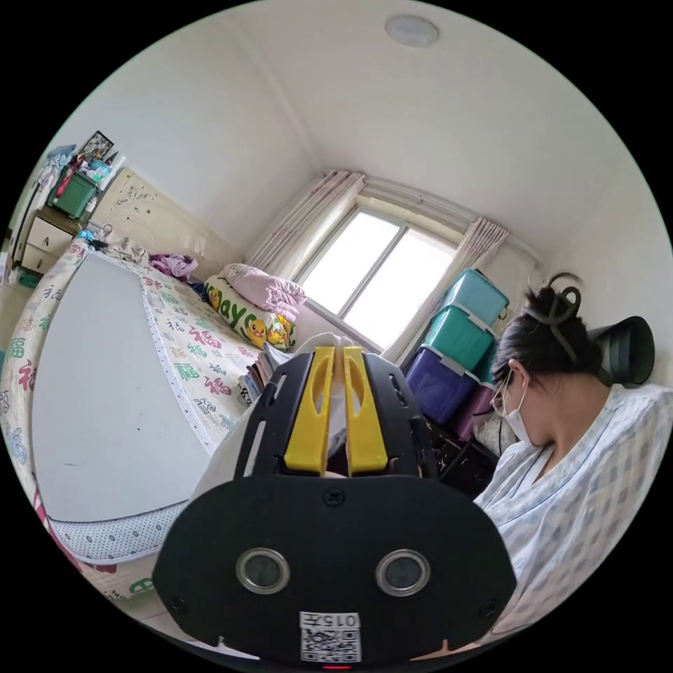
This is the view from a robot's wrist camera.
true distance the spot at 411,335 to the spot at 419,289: 2.3 ft.
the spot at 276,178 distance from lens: 6.8 ft.
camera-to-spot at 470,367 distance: 3.6 ft.
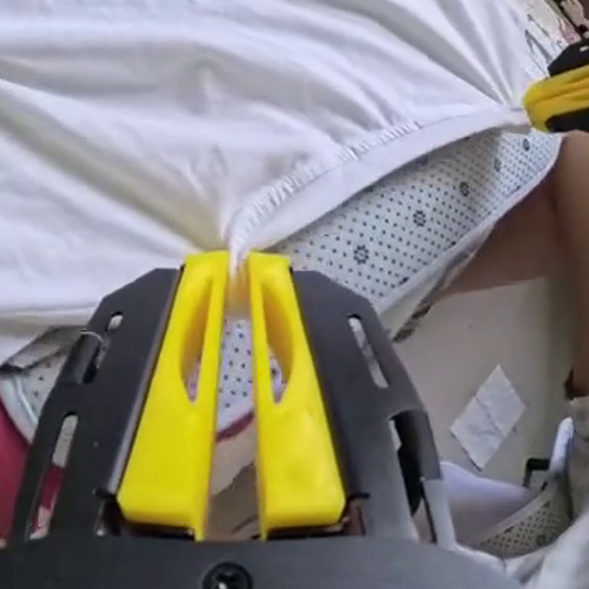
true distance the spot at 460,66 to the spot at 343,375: 1.0 ft.
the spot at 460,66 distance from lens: 1.0 ft.
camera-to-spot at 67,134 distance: 0.5 ft.
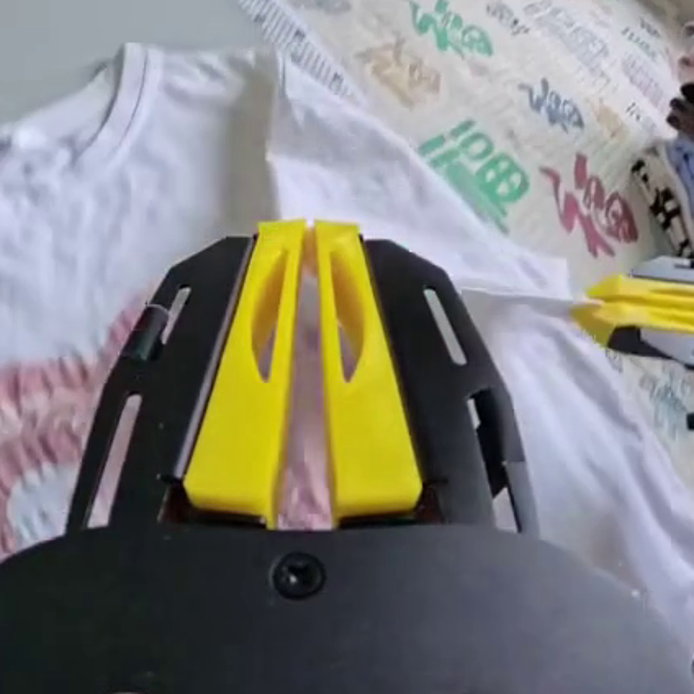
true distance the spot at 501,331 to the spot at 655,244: 0.9 ft.
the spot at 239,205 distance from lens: 0.9 ft.
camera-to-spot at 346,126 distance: 1.0 ft.
